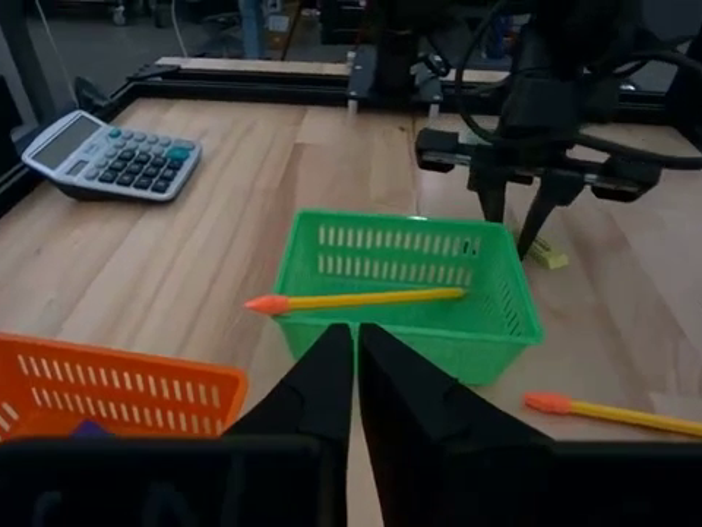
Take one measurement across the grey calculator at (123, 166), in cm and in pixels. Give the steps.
Actual size ≈ 14.9 cm
Opposite edges: (33, 142), (183, 182)
Size in the image = √((183 − 33)² + (182 − 142)²) = 155 px
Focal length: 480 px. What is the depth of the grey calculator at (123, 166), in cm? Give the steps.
Depth = focal length × actual size ÷ size in the image = 480 × 14.9 ÷ 155 = 46.1 cm
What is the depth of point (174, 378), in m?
0.245
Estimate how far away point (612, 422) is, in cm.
27.9
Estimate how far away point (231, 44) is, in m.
3.211
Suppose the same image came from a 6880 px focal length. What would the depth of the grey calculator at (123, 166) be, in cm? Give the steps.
Depth = focal length × actual size ÷ size in the image = 6880 × 14.9 ÷ 155 = 661.4 cm
